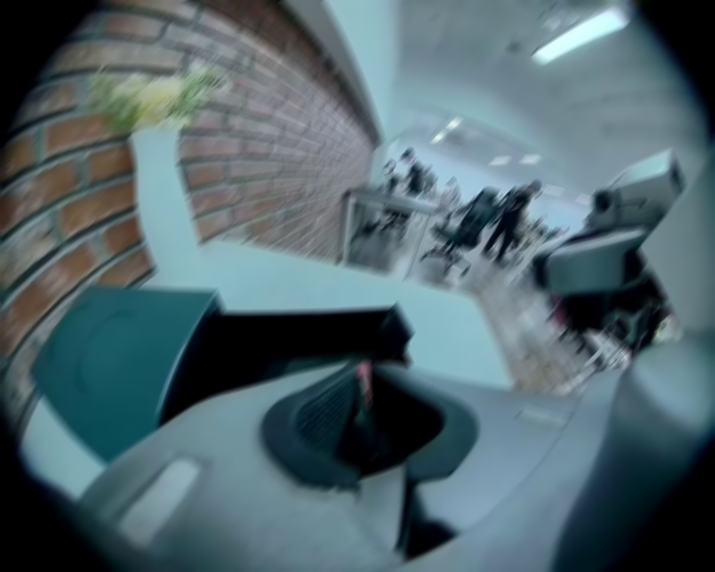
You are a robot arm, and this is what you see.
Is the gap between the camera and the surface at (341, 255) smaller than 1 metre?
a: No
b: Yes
a: No
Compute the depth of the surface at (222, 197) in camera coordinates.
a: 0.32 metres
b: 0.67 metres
a: 0.32 metres
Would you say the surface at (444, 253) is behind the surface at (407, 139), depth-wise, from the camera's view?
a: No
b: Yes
a: No
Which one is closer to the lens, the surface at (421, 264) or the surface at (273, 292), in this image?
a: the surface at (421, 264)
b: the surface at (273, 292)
b: the surface at (273, 292)
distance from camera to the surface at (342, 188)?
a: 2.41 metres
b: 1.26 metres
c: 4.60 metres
b: 1.26 metres
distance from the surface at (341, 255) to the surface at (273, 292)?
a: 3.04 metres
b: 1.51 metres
b: 1.51 metres
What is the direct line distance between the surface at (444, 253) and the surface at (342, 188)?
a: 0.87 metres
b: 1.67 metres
b: 1.67 metres
